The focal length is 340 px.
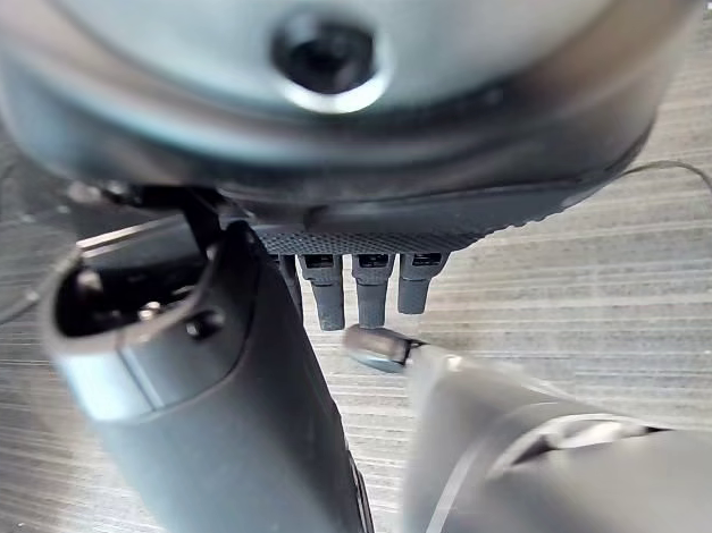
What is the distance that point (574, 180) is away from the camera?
0.219 feet

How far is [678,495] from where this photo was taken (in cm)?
12.6

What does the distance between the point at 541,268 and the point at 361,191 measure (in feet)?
1.96

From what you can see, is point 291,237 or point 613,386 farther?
point 613,386

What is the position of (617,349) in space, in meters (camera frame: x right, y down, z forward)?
(0.405, 0.130, 0.527)

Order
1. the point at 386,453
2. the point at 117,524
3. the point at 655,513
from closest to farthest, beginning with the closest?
the point at 655,513 < the point at 386,453 < the point at 117,524

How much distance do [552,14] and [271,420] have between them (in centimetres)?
7.0

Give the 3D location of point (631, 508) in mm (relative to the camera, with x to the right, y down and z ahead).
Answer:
(104, 91, 123)

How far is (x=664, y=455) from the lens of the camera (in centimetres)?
14.6

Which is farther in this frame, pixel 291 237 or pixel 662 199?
pixel 662 199

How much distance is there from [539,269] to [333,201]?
1.962 feet

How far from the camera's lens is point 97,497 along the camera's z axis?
2.501 ft

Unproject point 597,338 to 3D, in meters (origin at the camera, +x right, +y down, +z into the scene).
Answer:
(0.381, 0.114, 0.536)

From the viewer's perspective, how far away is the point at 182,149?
0.05 metres

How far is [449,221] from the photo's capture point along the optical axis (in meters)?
0.07

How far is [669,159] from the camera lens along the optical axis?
1.783 ft

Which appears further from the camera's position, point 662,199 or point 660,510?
point 662,199

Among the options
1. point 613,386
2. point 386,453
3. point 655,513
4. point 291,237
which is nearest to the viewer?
point 291,237

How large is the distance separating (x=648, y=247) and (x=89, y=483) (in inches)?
48.55

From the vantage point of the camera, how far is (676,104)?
0.55 meters

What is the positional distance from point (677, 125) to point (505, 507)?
684 mm

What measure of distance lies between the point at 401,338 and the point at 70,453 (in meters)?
0.89

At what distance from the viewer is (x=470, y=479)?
0.17m
